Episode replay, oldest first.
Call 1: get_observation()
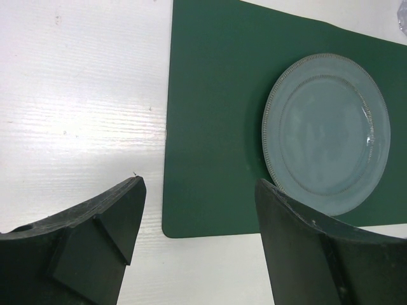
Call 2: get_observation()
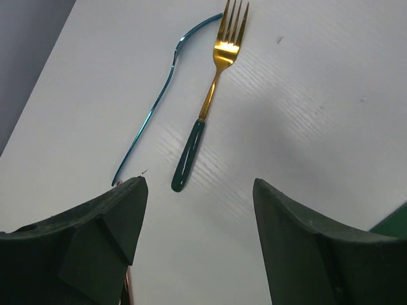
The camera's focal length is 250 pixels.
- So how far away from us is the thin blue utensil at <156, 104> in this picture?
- 26.0 cm
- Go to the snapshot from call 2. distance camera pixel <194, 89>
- 24.8 cm
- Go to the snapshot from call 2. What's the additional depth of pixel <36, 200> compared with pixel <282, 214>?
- 23.7 cm
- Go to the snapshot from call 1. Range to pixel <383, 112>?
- 37.0 cm
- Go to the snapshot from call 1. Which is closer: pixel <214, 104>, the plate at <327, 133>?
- pixel <214, 104>
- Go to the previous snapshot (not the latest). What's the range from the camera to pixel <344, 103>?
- 35.7 cm
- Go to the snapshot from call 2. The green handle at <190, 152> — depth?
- 25.7 cm
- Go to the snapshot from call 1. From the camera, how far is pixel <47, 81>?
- 24.7 cm
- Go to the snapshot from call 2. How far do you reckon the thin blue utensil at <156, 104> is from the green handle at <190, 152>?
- 6.1 cm
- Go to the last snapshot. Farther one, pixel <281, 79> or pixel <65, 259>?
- pixel <281, 79>
